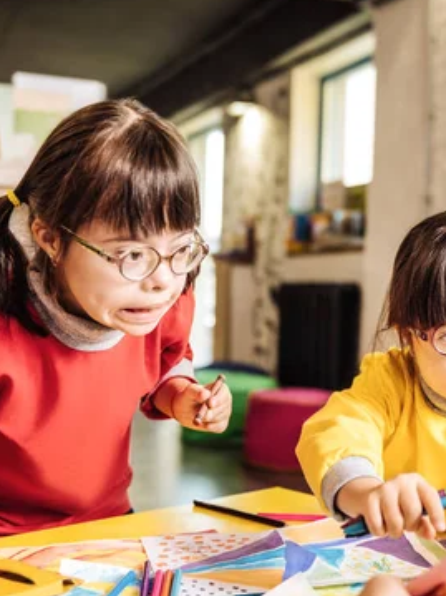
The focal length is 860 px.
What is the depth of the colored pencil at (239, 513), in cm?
104.0
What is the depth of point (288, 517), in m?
1.03
